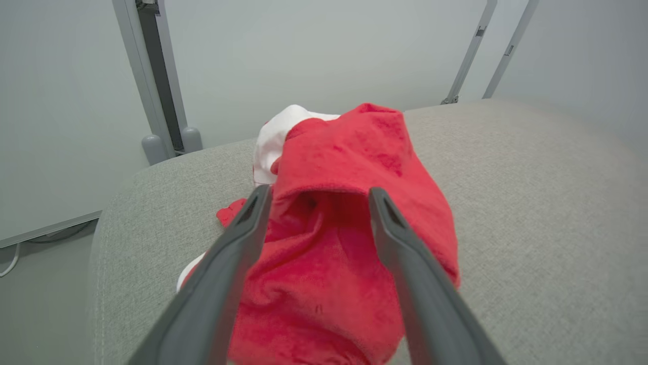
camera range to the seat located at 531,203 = 11 in
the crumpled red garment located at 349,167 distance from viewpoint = 5 in
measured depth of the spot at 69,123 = 17 in
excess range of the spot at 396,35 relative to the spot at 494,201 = 18 in
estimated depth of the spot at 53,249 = 22 in
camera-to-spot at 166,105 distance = 20 in
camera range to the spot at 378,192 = 4 in
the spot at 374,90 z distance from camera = 32 in
